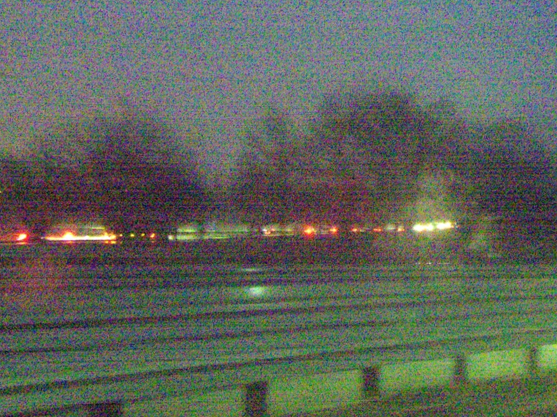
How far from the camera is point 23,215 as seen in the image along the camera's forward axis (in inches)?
2277

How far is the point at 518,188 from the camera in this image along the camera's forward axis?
127 feet

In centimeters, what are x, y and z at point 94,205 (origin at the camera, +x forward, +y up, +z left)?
(4234, 18, 1361)

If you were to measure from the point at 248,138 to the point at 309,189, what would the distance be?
1262cm

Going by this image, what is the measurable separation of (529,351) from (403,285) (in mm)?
2780

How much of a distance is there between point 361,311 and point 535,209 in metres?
41.4

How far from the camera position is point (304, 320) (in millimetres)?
3779

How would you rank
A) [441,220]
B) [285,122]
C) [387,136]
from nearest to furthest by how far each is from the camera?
[387,136], [441,220], [285,122]

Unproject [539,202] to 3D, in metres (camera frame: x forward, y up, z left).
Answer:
(39.78, 0.44, -18.94)

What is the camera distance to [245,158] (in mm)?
49583

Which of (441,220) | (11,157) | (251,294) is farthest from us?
(11,157)

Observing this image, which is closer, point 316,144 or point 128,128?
point 316,144

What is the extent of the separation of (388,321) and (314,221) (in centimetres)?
3314

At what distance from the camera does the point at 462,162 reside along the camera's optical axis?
41.9 metres

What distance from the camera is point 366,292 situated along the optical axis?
412 centimetres

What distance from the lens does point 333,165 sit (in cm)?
3243

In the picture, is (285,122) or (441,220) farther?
(285,122)

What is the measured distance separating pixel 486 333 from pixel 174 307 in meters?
2.87

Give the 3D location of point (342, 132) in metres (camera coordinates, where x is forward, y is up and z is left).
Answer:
(37.32, 4.83, -4.31)

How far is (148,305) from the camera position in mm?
3320

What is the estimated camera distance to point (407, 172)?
32071 mm

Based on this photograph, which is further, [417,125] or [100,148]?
[100,148]

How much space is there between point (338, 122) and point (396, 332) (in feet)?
104
